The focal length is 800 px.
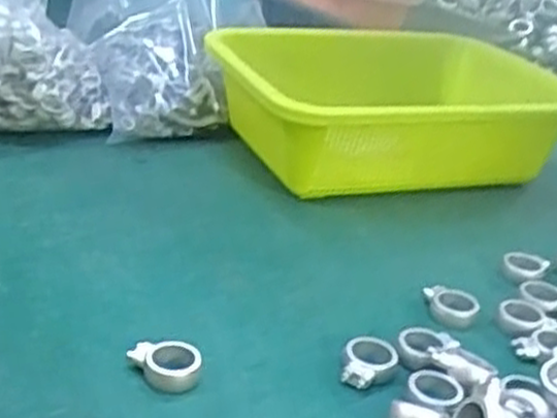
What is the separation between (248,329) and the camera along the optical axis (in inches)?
16.21

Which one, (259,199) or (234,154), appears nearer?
(259,199)

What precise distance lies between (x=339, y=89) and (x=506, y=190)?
171 mm

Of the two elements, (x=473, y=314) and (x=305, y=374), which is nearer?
(x=305, y=374)

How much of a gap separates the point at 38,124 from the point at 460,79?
365 millimetres

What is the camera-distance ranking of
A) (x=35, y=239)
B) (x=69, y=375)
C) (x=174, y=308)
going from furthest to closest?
(x=35, y=239) > (x=174, y=308) > (x=69, y=375)

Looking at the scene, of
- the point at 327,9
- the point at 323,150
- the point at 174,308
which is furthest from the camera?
the point at 327,9

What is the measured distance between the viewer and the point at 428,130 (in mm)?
545

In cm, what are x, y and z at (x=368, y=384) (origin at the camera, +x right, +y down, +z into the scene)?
(4.2, 8.2, 37.5)

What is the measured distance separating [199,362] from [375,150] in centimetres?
23.4

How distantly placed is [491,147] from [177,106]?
23.9 cm

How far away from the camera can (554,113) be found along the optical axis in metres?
0.571

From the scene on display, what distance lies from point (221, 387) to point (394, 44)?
41.2cm

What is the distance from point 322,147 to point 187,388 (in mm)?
222

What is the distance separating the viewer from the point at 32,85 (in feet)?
1.860

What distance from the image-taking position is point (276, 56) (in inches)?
26.24

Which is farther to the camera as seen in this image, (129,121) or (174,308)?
(129,121)

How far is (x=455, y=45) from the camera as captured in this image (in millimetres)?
698

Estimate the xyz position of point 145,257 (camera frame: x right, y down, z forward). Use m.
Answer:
(-0.076, 0.028, 0.461)

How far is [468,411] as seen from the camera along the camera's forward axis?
1.109 feet

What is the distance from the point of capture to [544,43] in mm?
898

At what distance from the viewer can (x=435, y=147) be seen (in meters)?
0.558

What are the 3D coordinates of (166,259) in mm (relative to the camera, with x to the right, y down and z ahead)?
(-64, 29, 462)
